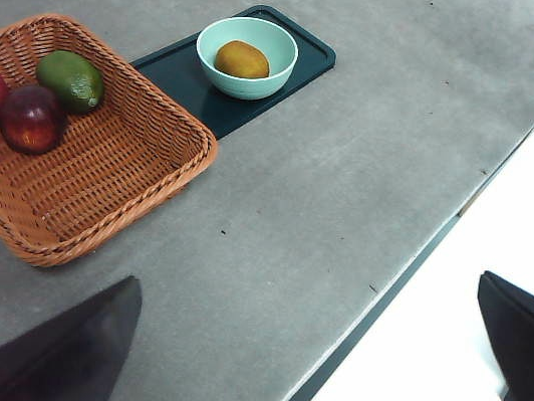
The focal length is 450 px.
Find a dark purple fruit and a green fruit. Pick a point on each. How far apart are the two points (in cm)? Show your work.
Dark purple fruit: pixel (30, 119), depth ≈ 43.4 cm
Green fruit: pixel (72, 80), depth ≈ 47.3 cm
Difference in the image plane ≈ 4.8 cm
Depth difference = 47.3 - 43.4 = 3.9 cm
Straight-line distance = √(difference in the image plane² + depth difference²) = √(4.8² + 3.9²) = 6.2 cm
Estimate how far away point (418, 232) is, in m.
0.489
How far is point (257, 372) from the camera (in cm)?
38.2
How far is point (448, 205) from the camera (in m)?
0.517
